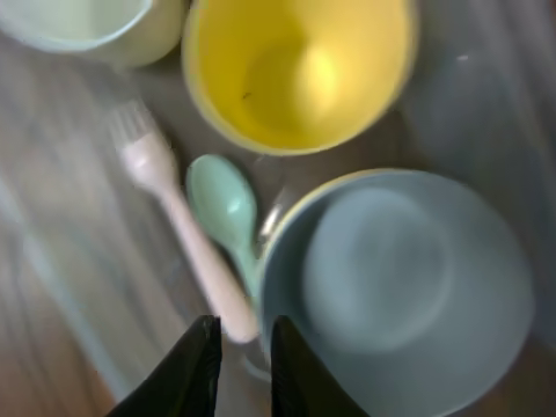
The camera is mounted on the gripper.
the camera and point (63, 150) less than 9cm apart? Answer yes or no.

no

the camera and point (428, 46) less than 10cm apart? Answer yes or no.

no

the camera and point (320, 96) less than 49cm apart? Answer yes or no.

yes

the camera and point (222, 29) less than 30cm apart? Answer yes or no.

yes

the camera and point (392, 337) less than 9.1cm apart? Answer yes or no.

no

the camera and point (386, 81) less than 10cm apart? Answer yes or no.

no

